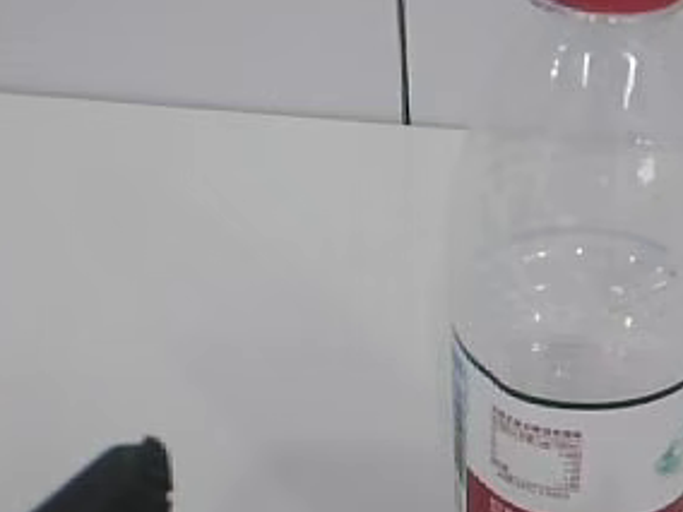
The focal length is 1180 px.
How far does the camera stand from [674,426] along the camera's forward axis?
253mm

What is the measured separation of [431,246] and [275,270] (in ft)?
0.219

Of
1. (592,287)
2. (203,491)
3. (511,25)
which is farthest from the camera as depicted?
(511,25)

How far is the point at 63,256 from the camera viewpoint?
0.523m

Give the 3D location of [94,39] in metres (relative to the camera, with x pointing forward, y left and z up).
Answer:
(0.608, 0.122, 0.108)

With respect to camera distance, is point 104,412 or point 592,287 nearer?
point 592,287

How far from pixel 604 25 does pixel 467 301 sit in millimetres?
72

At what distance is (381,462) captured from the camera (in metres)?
0.410

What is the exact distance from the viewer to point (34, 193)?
564 mm

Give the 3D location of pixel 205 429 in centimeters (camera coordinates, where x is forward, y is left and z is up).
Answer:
(43.1, 4.8, -6.2)

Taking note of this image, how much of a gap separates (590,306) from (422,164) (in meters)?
0.323

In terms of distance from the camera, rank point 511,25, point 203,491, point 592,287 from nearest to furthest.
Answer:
point 592,287
point 203,491
point 511,25

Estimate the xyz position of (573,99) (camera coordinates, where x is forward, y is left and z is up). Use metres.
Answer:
(0.220, -0.044, 0.030)

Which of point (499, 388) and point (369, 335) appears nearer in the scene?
point (499, 388)

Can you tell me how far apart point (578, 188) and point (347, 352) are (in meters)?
0.237

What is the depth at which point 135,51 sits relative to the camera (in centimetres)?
60.5

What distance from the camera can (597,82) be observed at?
0.217m

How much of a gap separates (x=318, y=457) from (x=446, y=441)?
0.045m

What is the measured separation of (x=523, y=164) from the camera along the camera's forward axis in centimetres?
23.1

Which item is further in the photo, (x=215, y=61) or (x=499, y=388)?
(x=215, y=61)

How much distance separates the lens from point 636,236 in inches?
9.11

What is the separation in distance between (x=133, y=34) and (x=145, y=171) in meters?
0.076

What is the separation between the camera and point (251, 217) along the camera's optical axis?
53.2 centimetres
